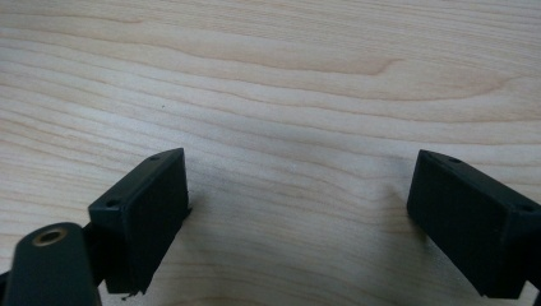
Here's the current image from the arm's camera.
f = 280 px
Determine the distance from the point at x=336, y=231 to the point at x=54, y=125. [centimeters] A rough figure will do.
12cm
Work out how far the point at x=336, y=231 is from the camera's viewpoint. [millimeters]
96mm
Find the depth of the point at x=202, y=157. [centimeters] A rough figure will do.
11cm
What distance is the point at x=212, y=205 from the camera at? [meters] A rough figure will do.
0.10m
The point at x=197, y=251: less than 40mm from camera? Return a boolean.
false
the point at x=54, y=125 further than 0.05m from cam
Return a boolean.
true
